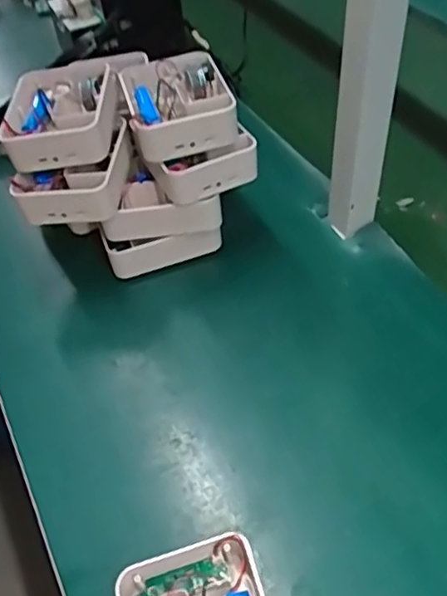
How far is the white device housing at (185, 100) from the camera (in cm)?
63.7
